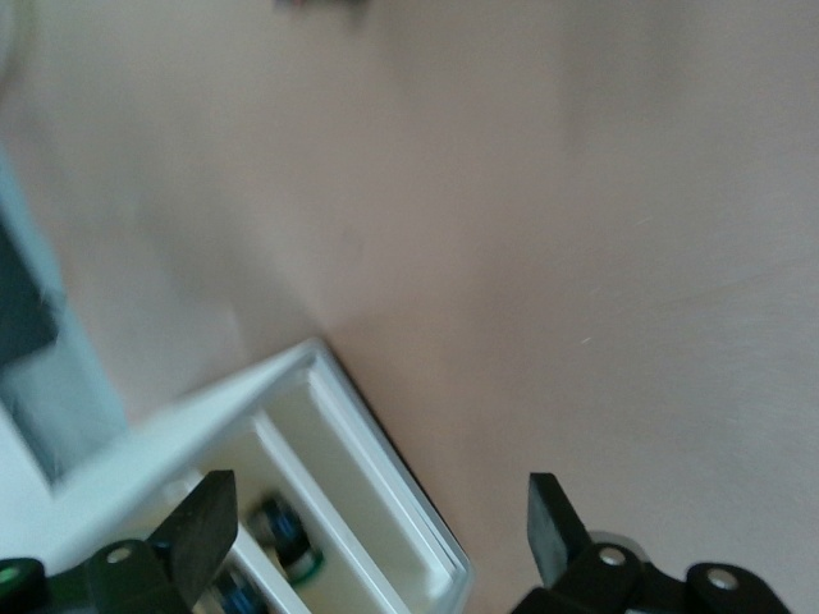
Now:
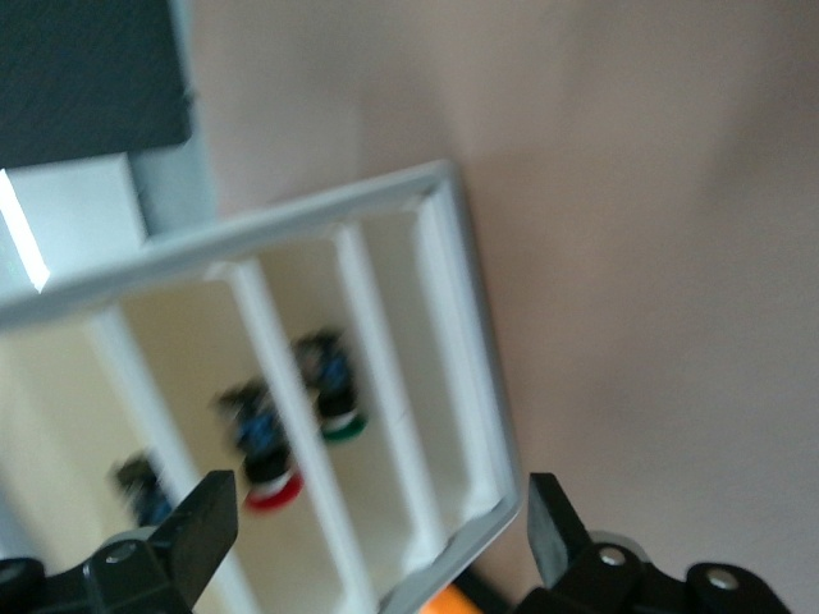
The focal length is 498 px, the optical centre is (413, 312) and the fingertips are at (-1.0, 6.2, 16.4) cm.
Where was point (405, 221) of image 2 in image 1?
[300, 392]
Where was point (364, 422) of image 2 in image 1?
[322, 556]
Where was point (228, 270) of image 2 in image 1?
[180, 488]
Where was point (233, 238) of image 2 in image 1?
[177, 464]
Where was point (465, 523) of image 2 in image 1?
[432, 605]
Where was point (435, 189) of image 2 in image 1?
[313, 360]
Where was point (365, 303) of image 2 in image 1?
[289, 467]
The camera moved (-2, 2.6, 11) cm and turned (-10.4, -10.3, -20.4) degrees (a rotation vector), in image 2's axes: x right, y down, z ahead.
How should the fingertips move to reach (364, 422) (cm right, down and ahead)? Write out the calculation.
In image 1: (322, 556)
Lens distortion: small
With the camera's turn undone = (322, 556) rotated by (10.4, 10.3, 20.4) degrees = (357, 422)
Shift in x = 357 − 364 = -7 px, too small to triangulate
Depth ≈ 36.7 cm
Right of the camera = (x − centre x) × depth / focal length = (364 − 413) × 36.7 / 498 = -3.6 cm
Down from the camera = (y − centre y) × depth / focal length = (422 − 312) × 36.7 / 498 = 8.1 cm
Offset = (right, down, depth) − fingertips = (-3.6, 8.1, 36.7) − (-1.0, 6.2, 16.4) = (-2.6, 1.9, 20.3) cm
Between the fingers? no
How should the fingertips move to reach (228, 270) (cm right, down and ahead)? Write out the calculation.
In image 1: (180, 488)
Lens distortion: small
With the camera's turn undone = (180, 488) rotated by (10.4, 10.3, 20.4) degrees = (259, 318)
Shift in y = 318 − 270 = 48 px
Pixels from centre = 318 − 312 = 6 px
Depth = (focal length × move down − pixels from centre × move ahead) / shift = (498 × 2.6 − 6 × 11) / 48 = (1294.8 − 66) / 48 = 1228.8 / 48 = 25.6 cm
Right of the camera = (x − centre x) × depth / focal length = (228 − 413) × 25.6 / 498 = -9.5 cm
Down from the camera = (y − centre y) × depth / focal length = (270 − 312) × 25.6 / 498 = -2.2 cm
Offset = (right, down, depth) − fingertips = (-9.5, -2.2, 25.6) − (-1.0, 6.2, 16.4) = (-8.5, -8.4, 9.2) cm
Between the fingers? no
